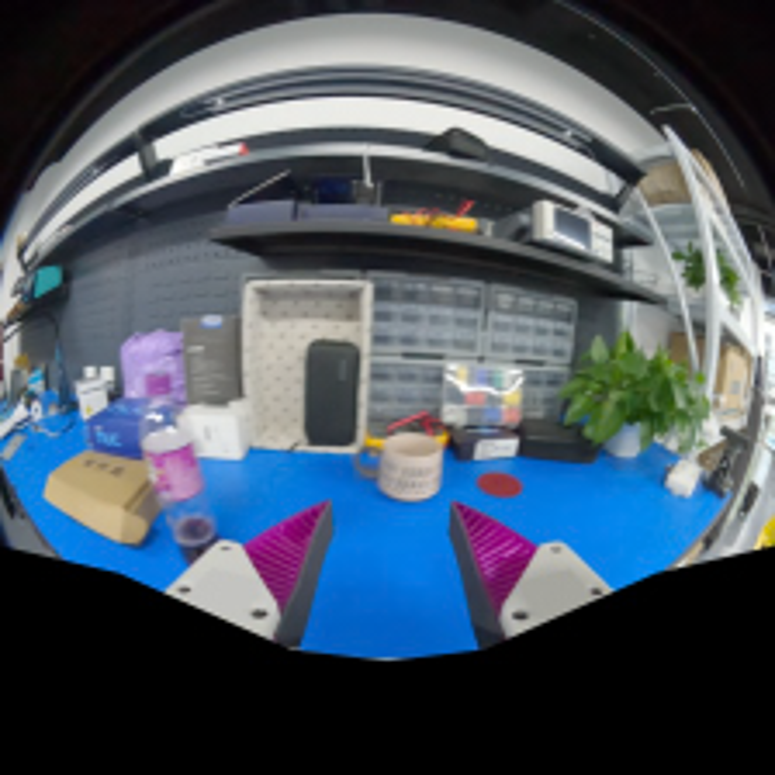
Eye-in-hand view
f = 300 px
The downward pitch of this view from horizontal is 14°.
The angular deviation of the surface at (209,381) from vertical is 4°.
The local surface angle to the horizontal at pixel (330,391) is 88°.
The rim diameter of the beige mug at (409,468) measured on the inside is 8.8cm.
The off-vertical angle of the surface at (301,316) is 0°.
